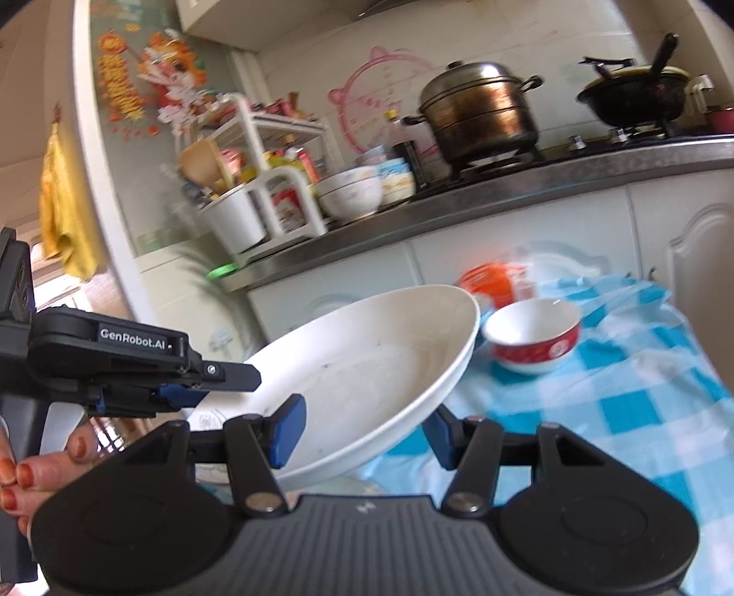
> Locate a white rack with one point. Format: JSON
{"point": [257, 184]}
